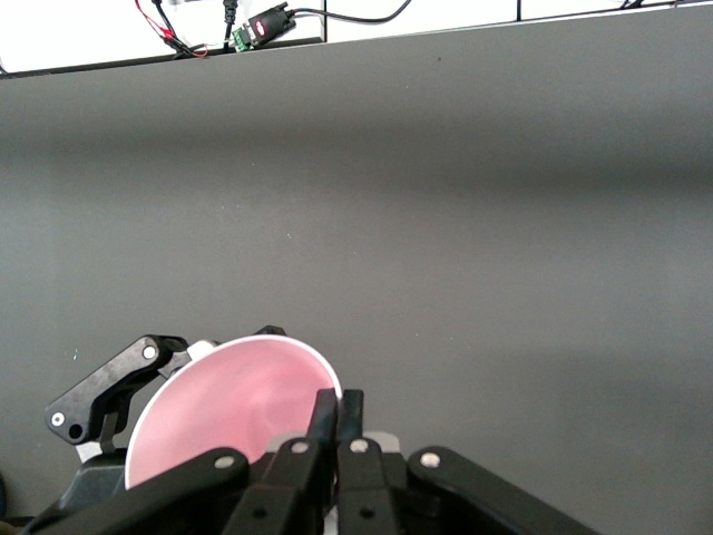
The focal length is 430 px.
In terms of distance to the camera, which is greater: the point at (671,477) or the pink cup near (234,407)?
the point at (671,477)

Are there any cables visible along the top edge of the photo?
Yes, there are.

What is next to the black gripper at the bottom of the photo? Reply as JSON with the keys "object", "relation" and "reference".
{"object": "pink cup", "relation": "next to", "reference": "black gripper"}

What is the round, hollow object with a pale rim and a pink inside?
A cup

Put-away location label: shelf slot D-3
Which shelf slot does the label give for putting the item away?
D-3

